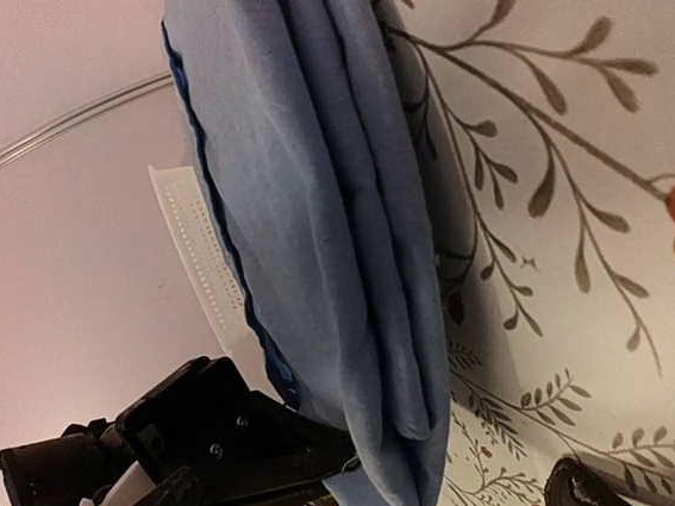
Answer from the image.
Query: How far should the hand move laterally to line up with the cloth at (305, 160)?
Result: 15 mm to the left.
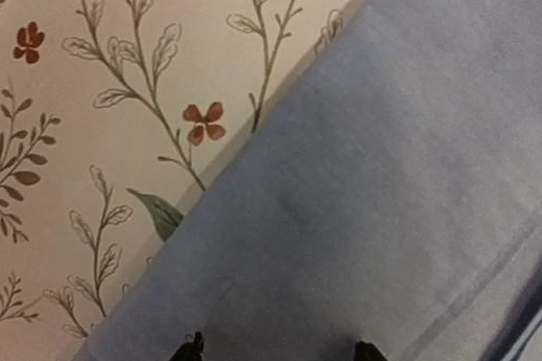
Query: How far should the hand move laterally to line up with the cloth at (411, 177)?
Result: 38 mm to the right.
